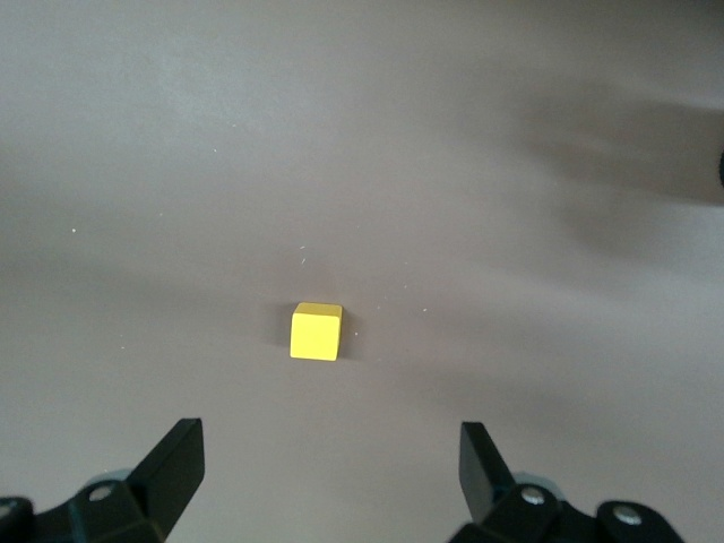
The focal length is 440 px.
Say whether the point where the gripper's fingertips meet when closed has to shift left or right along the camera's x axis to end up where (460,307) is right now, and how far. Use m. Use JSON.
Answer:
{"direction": "right", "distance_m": 0.120}

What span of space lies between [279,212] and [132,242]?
17.5 centimetres

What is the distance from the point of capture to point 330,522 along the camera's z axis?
1.839 feet

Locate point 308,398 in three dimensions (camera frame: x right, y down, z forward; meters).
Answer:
(-0.068, 0.152, 0.529)

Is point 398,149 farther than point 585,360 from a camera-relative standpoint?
No

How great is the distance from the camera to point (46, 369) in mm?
534

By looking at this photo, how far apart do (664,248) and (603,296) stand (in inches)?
3.26

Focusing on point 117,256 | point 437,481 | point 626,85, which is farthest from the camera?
point 437,481

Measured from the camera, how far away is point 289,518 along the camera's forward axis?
562 millimetres

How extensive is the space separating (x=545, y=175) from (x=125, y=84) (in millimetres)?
463

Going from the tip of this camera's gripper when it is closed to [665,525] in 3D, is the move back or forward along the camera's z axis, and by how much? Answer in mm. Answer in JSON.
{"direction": "back", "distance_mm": 69}

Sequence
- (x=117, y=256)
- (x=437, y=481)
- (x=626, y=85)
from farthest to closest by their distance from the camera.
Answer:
(x=437, y=481), (x=117, y=256), (x=626, y=85)

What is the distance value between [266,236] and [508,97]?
0.299 metres

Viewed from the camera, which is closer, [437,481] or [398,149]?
[398,149]

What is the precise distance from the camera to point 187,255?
1.640 ft

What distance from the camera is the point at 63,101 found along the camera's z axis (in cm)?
47.2

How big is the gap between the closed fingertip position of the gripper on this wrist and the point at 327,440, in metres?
0.404

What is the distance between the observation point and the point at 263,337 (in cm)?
51.6

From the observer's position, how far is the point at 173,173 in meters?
0.482

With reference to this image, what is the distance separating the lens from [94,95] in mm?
469

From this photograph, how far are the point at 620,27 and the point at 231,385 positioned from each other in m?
0.577

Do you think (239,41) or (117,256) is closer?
(239,41)

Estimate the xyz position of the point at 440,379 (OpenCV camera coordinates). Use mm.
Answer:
(89, 126, 517)

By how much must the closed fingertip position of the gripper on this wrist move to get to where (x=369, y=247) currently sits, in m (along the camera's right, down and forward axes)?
(0.016, -0.089, 0.327)

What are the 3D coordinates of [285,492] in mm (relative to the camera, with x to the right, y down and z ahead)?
(-101, 280, 555)

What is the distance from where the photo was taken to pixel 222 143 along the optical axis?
0.474 meters

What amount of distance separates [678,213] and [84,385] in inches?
28.35
